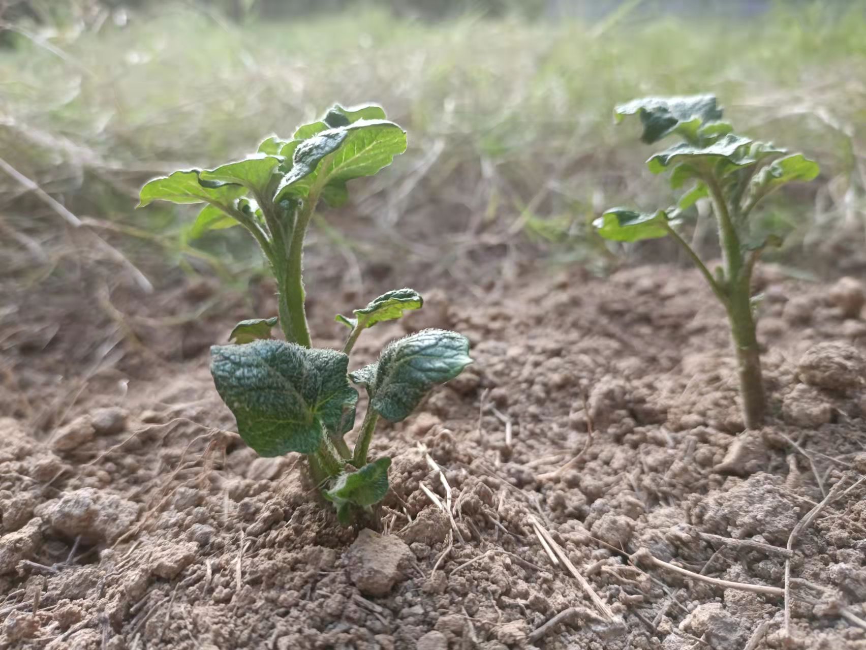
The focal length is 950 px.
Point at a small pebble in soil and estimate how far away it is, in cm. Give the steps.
Pixel: (89, 515)
Opposite edges: (34, 511), (137, 518)
Span in the image = √((137 - 34)² + (518 - 511)²) = 103 px
Physical span ≈ 3.5 cm
Depth = focal length × physical span / span in the image = 950 × 3.5 / 103 = 32.3 cm
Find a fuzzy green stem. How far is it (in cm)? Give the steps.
Pixel: (740, 313)
Opposite edges: (710, 175), (757, 428)
Span in the image = √((757 - 710)² + (428 - 175)²) = 257 px
Physical span ≈ 9.3 cm
Depth = focal length × physical span / span in the image = 950 × 9.3 / 257 = 34.4 cm
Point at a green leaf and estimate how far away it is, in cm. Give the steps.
Pixel: (283, 393)
Opposite edges: (210, 370), (347, 408)
Span in the image = √((347 - 210)² + (408 - 370)²) = 142 px
Physical span ≈ 4.2 cm
Depth = focal length × physical span / span in the image = 950 × 4.2 / 142 = 28.1 cm
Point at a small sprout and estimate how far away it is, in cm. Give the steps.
Pixel: (295, 368)
Opposite edges: (275, 136), (350, 520)
Span in the image = √((350 - 275)² + (520 - 136)²) = 391 px
Physical span ≈ 12.1 cm
Depth = focal length × physical span / span in the image = 950 × 12.1 / 391 = 29.4 cm
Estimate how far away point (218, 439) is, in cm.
35.9
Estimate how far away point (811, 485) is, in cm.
32.4
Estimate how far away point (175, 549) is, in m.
0.307
